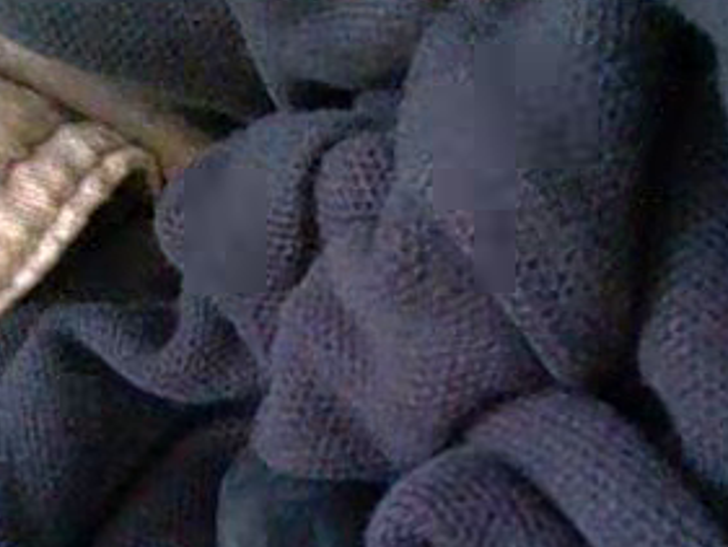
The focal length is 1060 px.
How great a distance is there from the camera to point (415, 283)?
0.215 ft

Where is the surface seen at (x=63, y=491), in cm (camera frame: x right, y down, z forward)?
(-2.5, 1.8, 8.6)

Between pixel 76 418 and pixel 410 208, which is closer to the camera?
pixel 410 208

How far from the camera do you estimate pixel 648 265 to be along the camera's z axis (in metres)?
0.060

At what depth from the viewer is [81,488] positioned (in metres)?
0.087

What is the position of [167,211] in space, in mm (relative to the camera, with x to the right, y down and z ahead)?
(-17, -5, 91)

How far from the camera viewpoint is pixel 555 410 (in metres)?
0.061

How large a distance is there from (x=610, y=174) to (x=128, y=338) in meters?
0.045

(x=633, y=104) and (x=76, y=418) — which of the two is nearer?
(x=633, y=104)

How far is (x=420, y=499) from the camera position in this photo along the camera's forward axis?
0.060m

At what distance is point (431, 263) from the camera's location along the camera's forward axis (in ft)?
0.214

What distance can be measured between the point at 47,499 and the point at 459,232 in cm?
4.4

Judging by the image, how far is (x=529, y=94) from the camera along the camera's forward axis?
61 mm

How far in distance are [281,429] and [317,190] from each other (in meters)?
0.017

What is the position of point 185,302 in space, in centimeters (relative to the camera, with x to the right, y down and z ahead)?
(-1.5, 0.3, 8.7)

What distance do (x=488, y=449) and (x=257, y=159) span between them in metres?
0.031

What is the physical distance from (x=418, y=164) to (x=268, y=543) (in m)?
0.026

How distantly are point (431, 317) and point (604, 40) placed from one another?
19 millimetres

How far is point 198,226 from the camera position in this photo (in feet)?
0.281

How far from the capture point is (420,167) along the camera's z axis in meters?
0.066

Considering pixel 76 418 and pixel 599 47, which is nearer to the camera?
pixel 599 47
